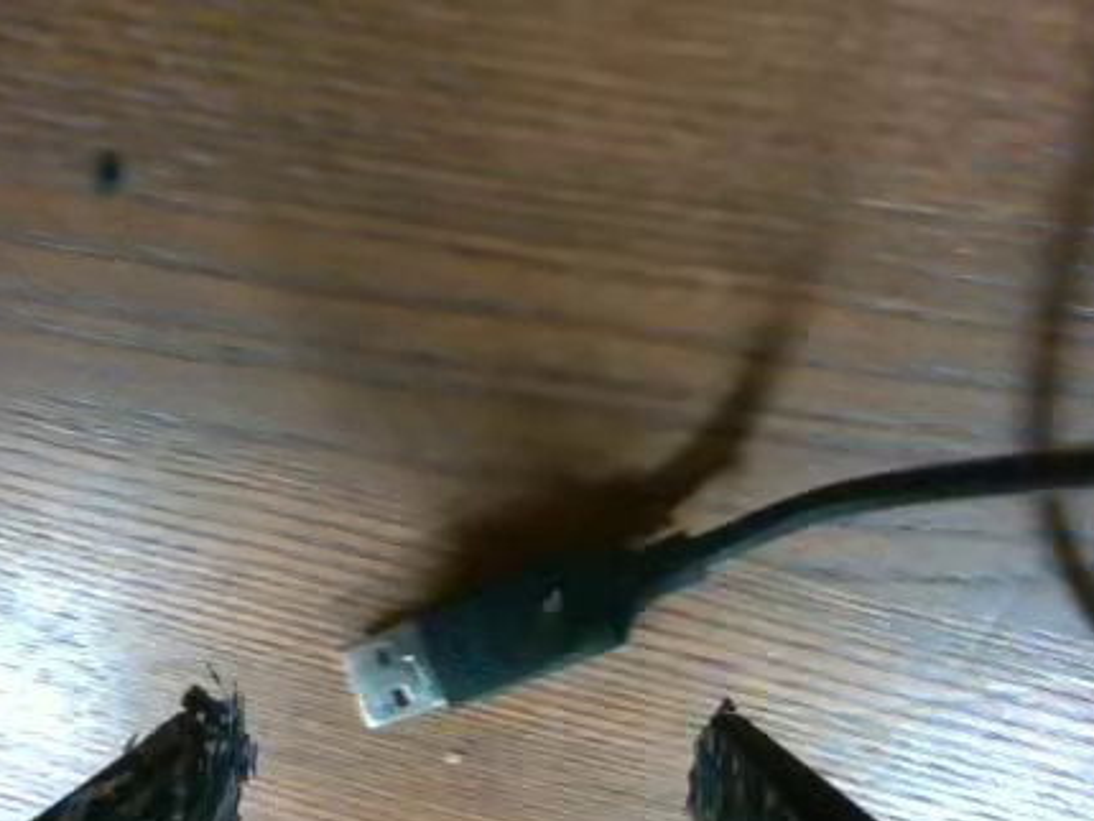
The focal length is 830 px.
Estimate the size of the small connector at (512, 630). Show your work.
True size ≈ 4.6 cm
Endpoints: (354, 690), (657, 576)
Size in pixels = √((657 − 354)² + (690 − 576)²) = 324 px
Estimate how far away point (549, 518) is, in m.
0.110
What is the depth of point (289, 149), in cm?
10.3
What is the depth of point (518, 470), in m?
0.109
